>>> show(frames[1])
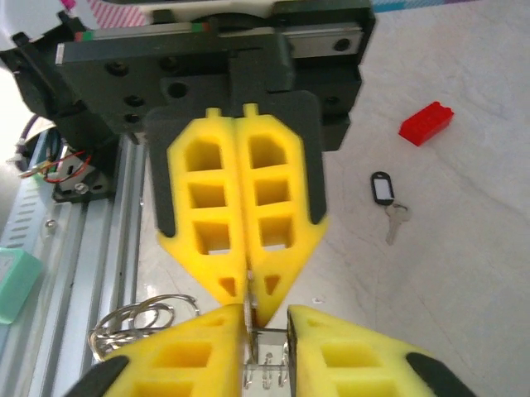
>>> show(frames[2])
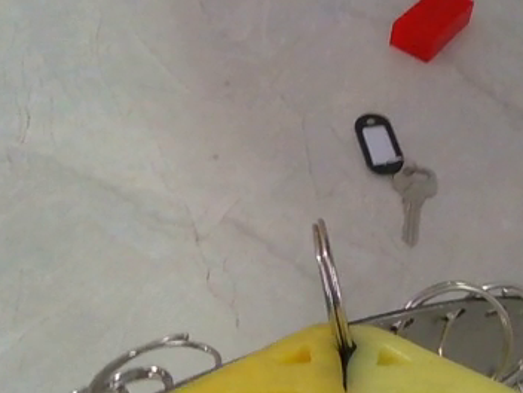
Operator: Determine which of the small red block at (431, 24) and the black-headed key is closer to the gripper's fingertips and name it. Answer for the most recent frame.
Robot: black-headed key
